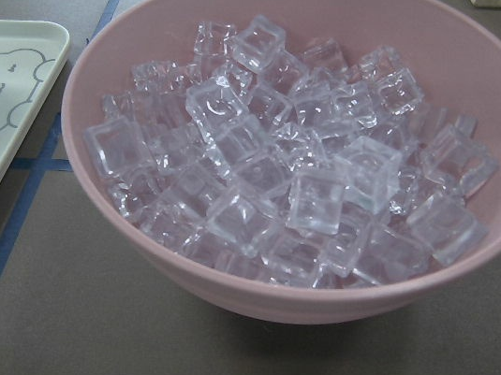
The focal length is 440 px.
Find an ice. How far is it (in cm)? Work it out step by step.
Location: (254, 47)
Edges: (239, 62), (275, 23)
Apparent size = sqrt((275 - 239)^2 + (62 - 23)^2) = 53 px
Real size: about 3.2 cm
Depth = focal length * real size / apparent size = 440 * 3.2 / 53 = 26.6 cm
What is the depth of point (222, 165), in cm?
19.9
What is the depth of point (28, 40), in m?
0.369
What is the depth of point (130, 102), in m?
0.213
